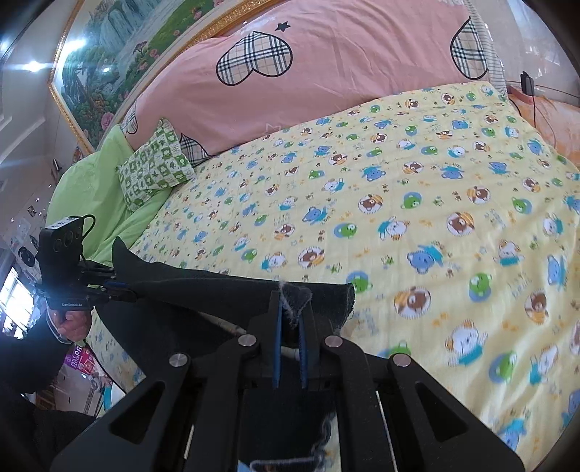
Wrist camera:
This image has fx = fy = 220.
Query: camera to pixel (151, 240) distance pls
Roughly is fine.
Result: 564 millimeters.
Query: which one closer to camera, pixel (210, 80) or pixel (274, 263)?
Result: Pixel (274, 263).
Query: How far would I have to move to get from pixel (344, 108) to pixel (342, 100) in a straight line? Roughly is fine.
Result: 21 millimeters.
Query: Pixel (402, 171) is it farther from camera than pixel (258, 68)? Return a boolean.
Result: False
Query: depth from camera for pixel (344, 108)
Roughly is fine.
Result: 457 millimeters.
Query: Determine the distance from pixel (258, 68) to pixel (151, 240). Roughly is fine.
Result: 560 millimeters.
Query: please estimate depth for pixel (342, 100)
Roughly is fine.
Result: 447 millimeters.
